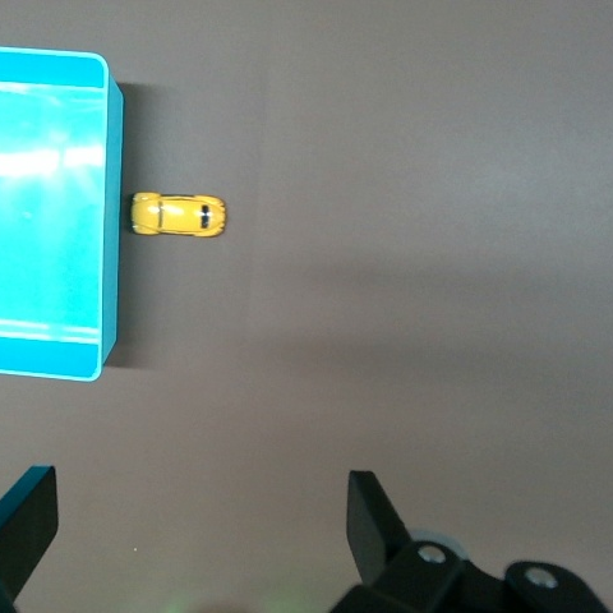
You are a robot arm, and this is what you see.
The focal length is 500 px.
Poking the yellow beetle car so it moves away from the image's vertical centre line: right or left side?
Right
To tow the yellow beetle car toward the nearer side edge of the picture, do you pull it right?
No
